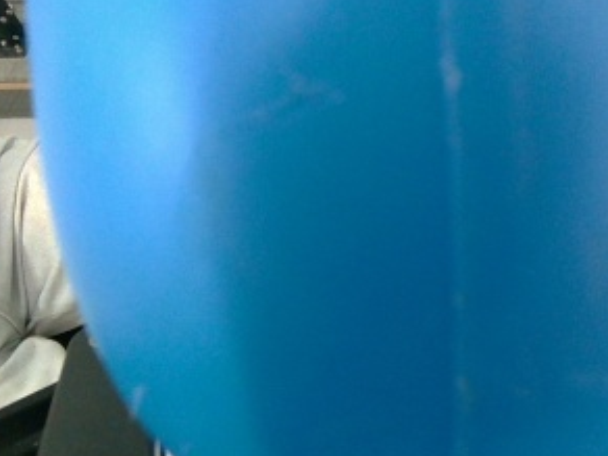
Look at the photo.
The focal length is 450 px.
The depth at the spot at 479,192 is 4.6 centimetres.
The Euclidean distance from the spot at 500,90 to the bottle @ 390,230 measures 1.7 centimetres.
The camera is separated from the bottle @ 390,230 by 4.7 centimetres.
The photo places the spot at 500,90 at a depth of 4.4 centimetres.
